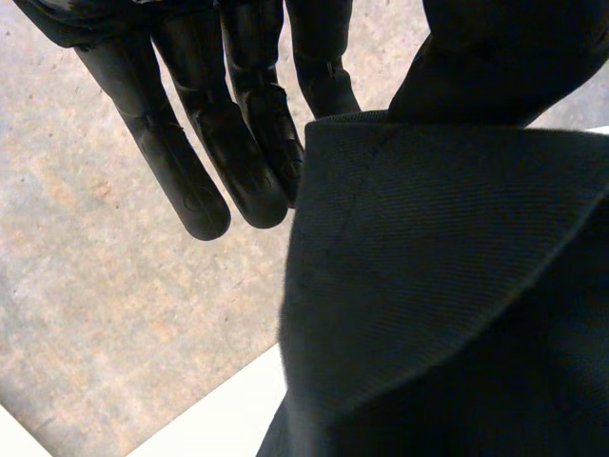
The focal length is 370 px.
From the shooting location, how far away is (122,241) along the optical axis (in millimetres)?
633

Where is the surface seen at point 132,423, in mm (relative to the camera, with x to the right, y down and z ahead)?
(-311, 345, 666)

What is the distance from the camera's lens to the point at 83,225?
0.61 meters

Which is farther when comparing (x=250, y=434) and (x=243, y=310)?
(x=243, y=310)

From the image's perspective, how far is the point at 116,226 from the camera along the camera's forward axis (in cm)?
62.8

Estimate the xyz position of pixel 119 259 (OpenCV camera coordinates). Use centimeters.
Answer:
(-31.7, 4.7, 63.5)

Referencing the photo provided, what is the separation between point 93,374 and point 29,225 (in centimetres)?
27.3

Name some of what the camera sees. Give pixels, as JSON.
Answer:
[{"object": "shorts", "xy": [438, 286]}]

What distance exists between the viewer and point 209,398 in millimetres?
684

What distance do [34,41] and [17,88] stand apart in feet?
0.25

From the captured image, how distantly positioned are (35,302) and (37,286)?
0.088ft

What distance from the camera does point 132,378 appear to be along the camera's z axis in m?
0.66

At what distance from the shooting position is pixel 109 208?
24.52 inches

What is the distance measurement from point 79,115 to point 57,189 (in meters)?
0.12

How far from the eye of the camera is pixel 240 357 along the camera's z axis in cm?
71.3

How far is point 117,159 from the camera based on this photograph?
619 millimetres
